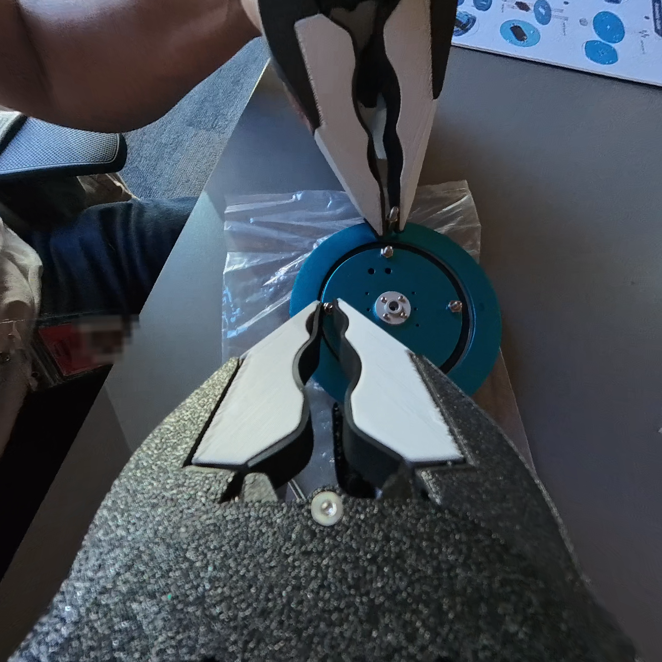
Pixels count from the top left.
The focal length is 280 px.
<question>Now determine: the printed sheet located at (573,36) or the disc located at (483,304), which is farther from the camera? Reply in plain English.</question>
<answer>The printed sheet is the more distant one.</answer>
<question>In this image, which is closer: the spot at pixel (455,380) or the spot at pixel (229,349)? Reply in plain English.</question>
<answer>The spot at pixel (455,380).</answer>
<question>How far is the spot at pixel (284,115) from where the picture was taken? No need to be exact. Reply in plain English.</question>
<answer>Roughly 23 cm from the viewpoint.</answer>
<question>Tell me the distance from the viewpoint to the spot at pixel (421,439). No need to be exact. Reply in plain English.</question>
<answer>7 cm from the camera.</answer>
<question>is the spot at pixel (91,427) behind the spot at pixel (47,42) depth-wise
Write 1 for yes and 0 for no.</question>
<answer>0</answer>
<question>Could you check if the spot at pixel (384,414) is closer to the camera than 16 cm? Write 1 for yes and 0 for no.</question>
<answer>1</answer>
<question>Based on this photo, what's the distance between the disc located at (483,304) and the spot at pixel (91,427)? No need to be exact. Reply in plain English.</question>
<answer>Estimated: 24 cm.</answer>
